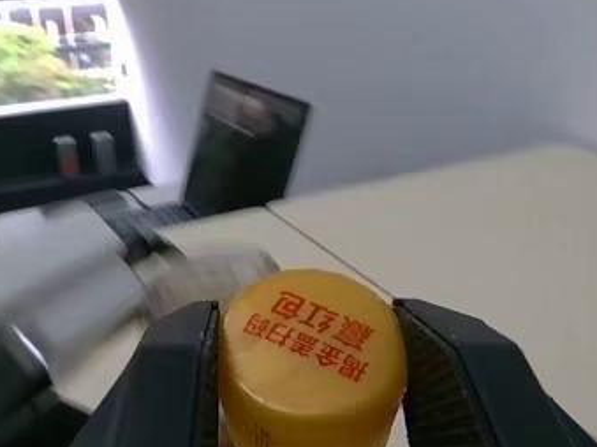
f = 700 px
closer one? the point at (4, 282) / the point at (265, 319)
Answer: It's the point at (265, 319).
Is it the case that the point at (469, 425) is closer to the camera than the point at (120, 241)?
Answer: Yes.
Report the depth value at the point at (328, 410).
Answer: That's 8.3 centimetres.
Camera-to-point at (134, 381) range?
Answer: About 7.3 centimetres from the camera.
